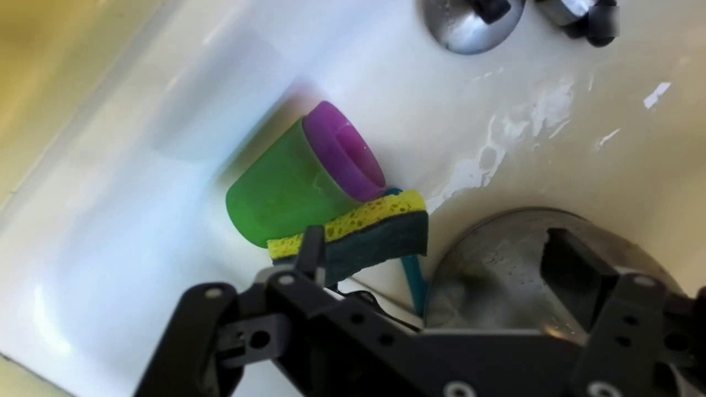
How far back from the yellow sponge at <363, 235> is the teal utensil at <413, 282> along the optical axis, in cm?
8.8 centimetres.
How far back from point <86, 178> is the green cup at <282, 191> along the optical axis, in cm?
8.4 centimetres.
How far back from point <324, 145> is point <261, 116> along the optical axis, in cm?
4.6 centimetres.
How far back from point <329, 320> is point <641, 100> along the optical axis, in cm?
23.7 centimetres.
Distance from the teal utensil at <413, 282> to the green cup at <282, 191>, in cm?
15.9 centimetres.
